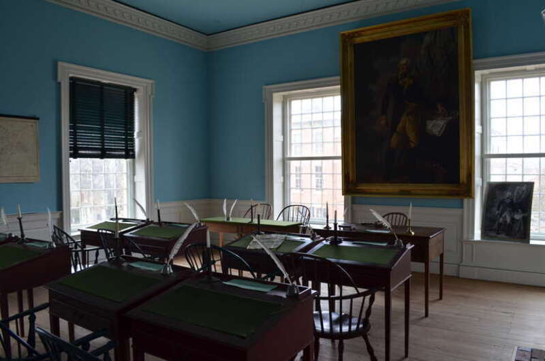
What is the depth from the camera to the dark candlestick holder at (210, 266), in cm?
228.9
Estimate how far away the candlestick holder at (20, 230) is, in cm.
325.8
